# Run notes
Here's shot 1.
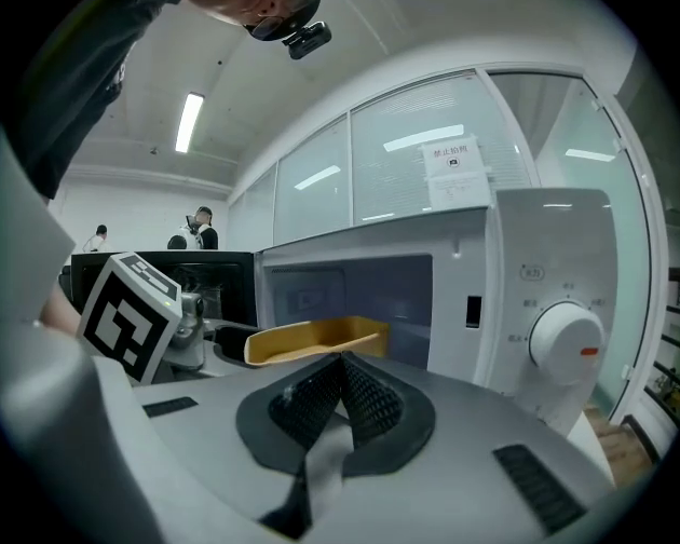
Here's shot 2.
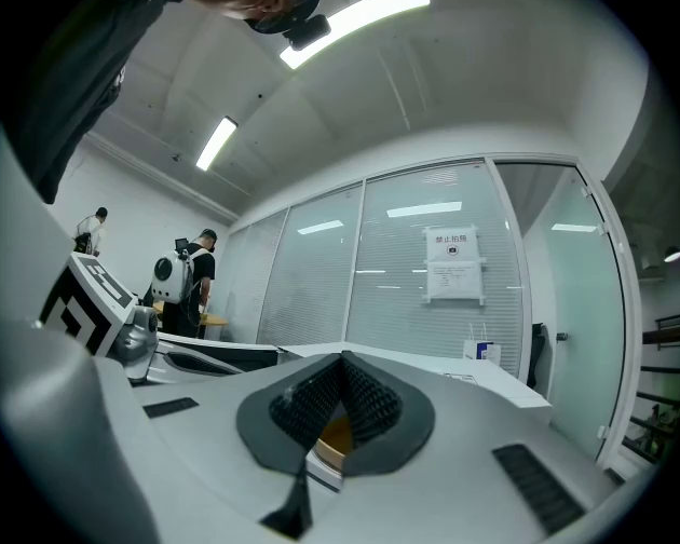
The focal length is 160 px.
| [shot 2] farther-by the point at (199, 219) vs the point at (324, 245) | 1.322 m. |
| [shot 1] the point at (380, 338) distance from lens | 0.173 m. |
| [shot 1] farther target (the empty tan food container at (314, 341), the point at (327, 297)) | The point at (327, 297). |
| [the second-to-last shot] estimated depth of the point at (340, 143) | 1.177 m. |
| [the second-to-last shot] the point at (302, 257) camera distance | 0.211 m. |
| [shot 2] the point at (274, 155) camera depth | 2.545 m. |
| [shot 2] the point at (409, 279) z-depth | 0.988 m. |
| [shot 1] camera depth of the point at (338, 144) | 1.189 m. |
